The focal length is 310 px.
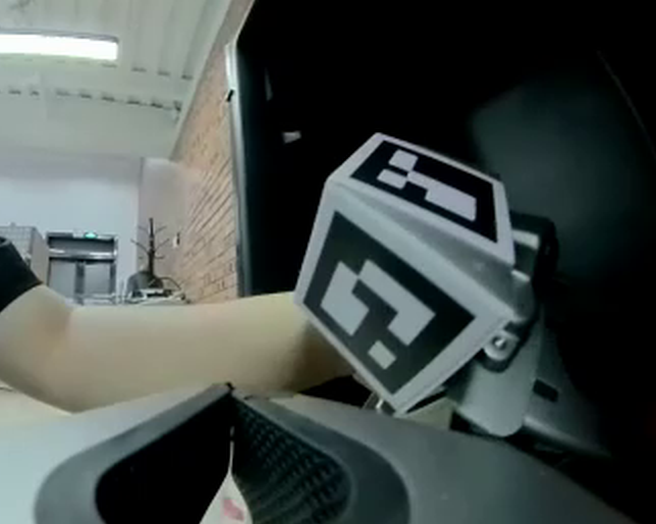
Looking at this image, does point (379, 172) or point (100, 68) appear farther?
point (100, 68)

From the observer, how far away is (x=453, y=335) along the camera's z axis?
83 millimetres

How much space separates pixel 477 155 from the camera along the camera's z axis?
16.84 inches

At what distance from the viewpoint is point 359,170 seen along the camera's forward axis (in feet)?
0.33

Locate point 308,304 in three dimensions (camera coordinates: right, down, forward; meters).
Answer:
(-0.007, 0.017, 0.122)

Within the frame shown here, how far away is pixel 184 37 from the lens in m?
1.83

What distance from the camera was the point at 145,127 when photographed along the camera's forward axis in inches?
95.68

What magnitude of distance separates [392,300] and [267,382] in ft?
0.40

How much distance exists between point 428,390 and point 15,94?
347.2cm

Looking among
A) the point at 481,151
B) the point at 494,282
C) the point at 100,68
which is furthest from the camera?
the point at 100,68

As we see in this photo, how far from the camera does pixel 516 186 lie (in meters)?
0.39

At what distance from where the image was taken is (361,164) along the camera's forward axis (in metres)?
0.10

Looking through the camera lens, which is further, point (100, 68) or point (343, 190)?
point (100, 68)

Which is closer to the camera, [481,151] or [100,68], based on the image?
[481,151]

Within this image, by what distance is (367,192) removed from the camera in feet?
0.30

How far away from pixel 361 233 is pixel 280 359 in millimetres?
118

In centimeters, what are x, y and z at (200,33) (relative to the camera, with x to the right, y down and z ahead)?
(-86.9, -175.9, 183.7)

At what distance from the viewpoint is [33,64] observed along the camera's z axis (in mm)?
1409

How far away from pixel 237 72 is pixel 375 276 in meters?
0.36

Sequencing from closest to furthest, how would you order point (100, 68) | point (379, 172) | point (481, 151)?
point (379, 172), point (481, 151), point (100, 68)

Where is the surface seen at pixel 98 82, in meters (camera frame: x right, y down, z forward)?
(-1.881, -1.566, 1.870)

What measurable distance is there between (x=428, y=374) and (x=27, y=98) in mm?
3414

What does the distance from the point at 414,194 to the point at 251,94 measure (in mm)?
316
